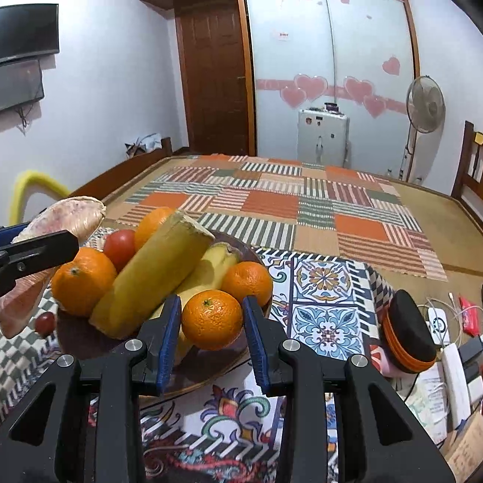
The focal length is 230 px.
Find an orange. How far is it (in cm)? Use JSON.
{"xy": [213, 320], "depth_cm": 10.8}
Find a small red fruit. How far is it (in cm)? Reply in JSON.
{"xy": [44, 322], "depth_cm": 17.7}
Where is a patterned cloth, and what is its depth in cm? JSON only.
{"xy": [324, 297], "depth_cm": 19.5}
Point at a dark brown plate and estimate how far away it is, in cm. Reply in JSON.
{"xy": [216, 366], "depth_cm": 13.1}
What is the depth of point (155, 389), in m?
0.065
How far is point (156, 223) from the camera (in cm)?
19.1
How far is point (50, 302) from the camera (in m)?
0.217
